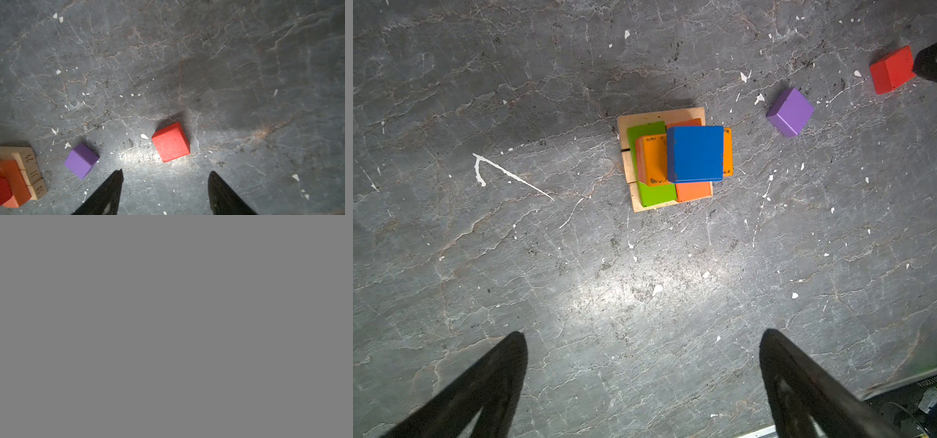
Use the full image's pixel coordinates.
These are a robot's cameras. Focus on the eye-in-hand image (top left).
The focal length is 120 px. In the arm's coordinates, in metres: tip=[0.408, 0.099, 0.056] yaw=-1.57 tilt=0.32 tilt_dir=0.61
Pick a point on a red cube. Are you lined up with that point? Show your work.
Red cube: pixel (170, 142)
Going straight down, the gripper lands at: (169, 154)
Offset right in the image ≈ 0.002 m
Offset up in the image ≈ 0.012 m
Image right, in the arm's axes = (cos(yaw), sin(yaw)) = (cos(-1.57), sin(-1.57)) = (0.001, -1.000)
Image up, in the arm's axes = (-sin(yaw), cos(yaw)) = (1.000, 0.001)
Move = offset right · image right + offset up · image up = 0.002 · (0.001, -1.000) + 0.012 · (1.000, 0.001) = (0.012, -0.002) m
New position = tip + move = (0.408, 0.099) + (0.012, -0.002) = (0.420, 0.097) m
Length of the move = √(0.012² + (-0.002)²) = 0.012 m
Lined up (within 0.02 m)? 0.012 < 0.02, so yes
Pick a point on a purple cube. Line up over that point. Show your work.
Purple cube: pixel (81, 160)
Going straight down, the gripper lands at: (169, 154)
Offset right in the image ≈ -0.106 m
Offset up in the image ≈ -0.020 m
Image right, in the arm's axes = (cos(yaw), sin(yaw)) = (cos(-1.57), sin(-1.57)) = (0.001, -1.000)
Image up, in the arm's axes = (-sin(yaw), cos(yaw)) = (1.000, 0.001)
Move = offset right · image right + offset up · image up = -0.106 · (0.001, -1.000) + (-0.020) · (1.000, 0.001) = (-0.020, 0.106) m
New position = tip + move = (0.408, 0.099) + (-0.020, 0.106) = (0.388, 0.205) m
Length of the move = √((-0.020)² + 0.106²) = 0.108 m
Already lined up (within 0.02 m)? 0.108 ≥ 0.02, so no
